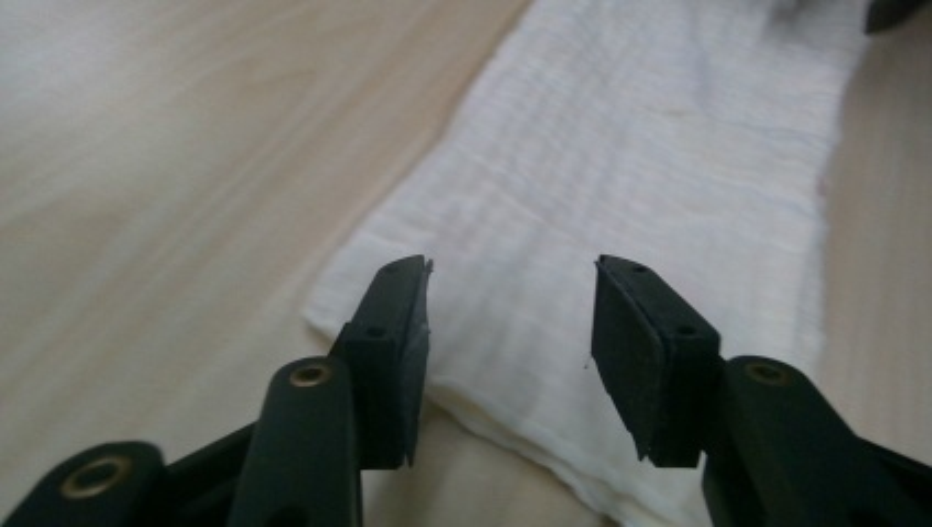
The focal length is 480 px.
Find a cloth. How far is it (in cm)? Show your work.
Position in the image: (636, 146)
Edges: (471, 93), (821, 320)
Size in the image = √((821 − 471)² + (320 − 93)²) = 417 px
Actual size ≈ 14.8 cm
Distance from the camera = focal length × actual size / size in the image = 480 × 14.8 / 417 = 17.0 cm
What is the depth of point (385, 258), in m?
0.146
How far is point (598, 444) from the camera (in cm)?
13.0
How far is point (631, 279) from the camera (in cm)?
8.9
